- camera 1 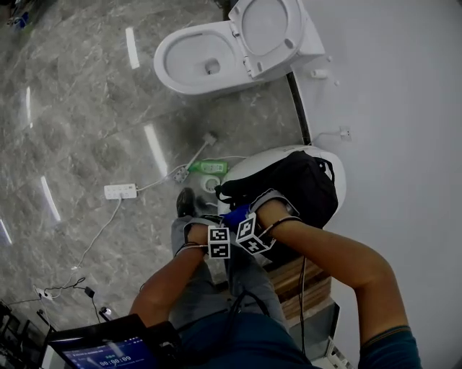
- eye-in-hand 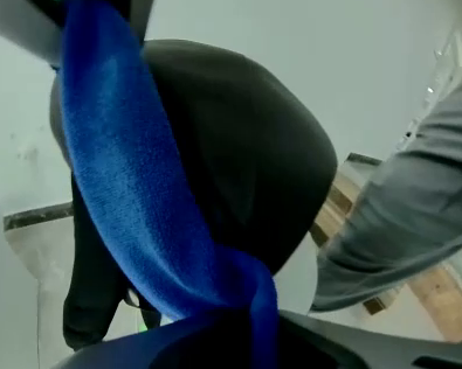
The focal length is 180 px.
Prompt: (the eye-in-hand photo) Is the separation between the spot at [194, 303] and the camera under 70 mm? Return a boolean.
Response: false

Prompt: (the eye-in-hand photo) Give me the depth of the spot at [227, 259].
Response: 104 mm

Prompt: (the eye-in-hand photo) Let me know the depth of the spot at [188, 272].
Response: 100 mm

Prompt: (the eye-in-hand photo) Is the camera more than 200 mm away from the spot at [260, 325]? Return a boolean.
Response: false

